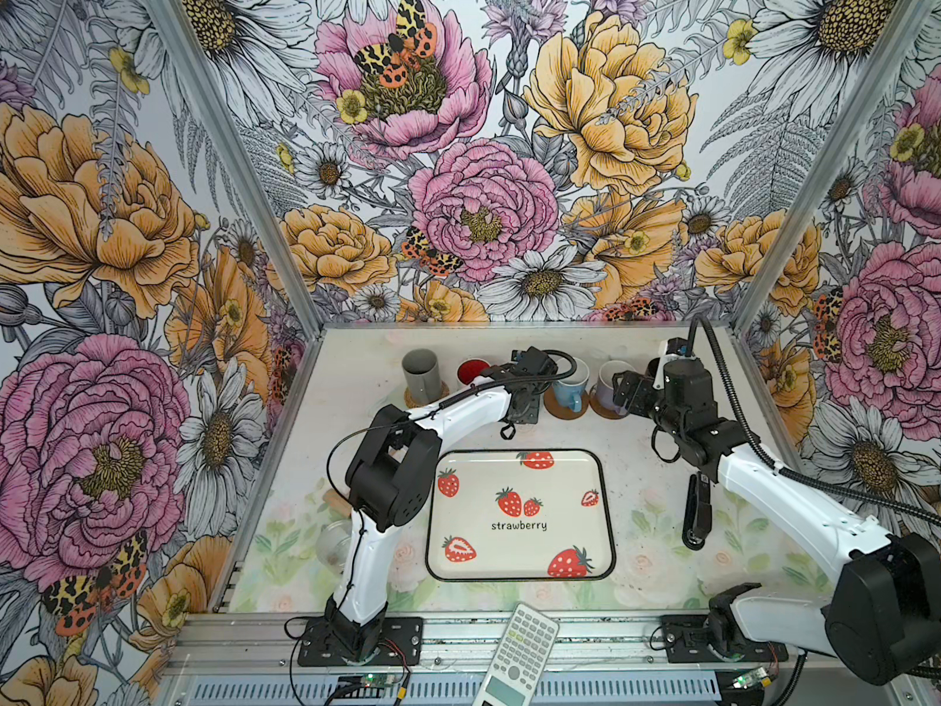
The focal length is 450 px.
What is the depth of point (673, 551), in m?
0.853
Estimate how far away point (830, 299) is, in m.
0.943
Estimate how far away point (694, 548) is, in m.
0.854
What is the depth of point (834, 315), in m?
0.933
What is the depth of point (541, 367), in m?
0.802
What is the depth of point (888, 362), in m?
0.798
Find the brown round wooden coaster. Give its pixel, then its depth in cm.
(595, 405), 107.7 cm
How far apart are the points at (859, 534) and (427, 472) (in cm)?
46.5
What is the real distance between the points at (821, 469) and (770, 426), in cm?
13.4
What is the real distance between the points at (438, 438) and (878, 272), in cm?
85.2
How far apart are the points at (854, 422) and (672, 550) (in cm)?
44.0
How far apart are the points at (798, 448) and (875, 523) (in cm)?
66.6
